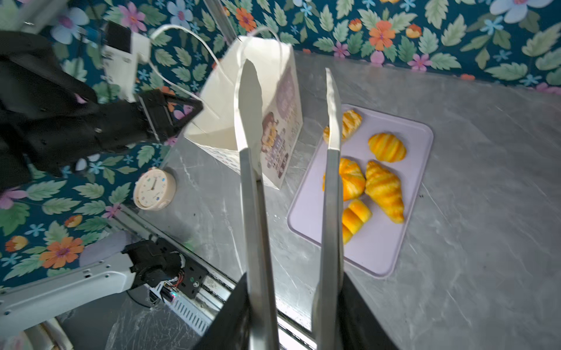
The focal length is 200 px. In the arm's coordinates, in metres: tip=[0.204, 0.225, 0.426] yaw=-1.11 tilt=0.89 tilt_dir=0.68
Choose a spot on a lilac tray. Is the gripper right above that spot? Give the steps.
Lilac tray: at (372, 248)
Where the gripper would land: (291, 280)
Gap right in the picture ≈ 0.085 m
Gap up in the picture ≈ 0.025 m
Picture right, in the arm's axes = (cos(yaw), sin(yaw)) = (cos(-1.11), sin(-1.11)) = (0.445, -0.896)
Picture up, in the arm's axes = (-sin(yaw), cos(yaw)) = (0.896, 0.445)
Move = gap right * picture right + gap up * picture up = 0.085 * (0.445, -0.896) + 0.025 * (0.896, 0.445) = (0.060, -0.065) m
Goal = tip + move = (0.204, 0.225) + (0.060, -0.065) = (0.264, 0.160) m
Length of the move = sqrt(0.060^2 + (-0.065)^2) = 0.088 m
Lined up (within 0.02 m)? 0.088 >= 0.02, so no
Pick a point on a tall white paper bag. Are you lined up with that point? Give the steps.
Tall white paper bag: at (209, 131)
Where the gripper would land: (291, 280)
Gap right in the picture ≈ -0.214 m
Gap up in the picture ≈ 0.222 m
Picture right, in the arm's axes = (cos(yaw), sin(yaw)) = (cos(-1.11), sin(-1.11)) = (0.445, -0.896)
Picture up, in the arm's axes = (-sin(yaw), cos(yaw)) = (0.896, 0.445)
Move = gap right * picture right + gap up * picture up = -0.214 * (0.445, -0.896) + 0.222 * (0.896, 0.445) = (0.104, 0.291) m
Goal = tip + move = (0.204, 0.225) + (0.104, 0.291) = (0.308, 0.516) m
Length of the move = sqrt(0.104^2 + 0.291^2) = 0.309 m
Lined up (within 0.02 m)? 0.309 >= 0.02, so no
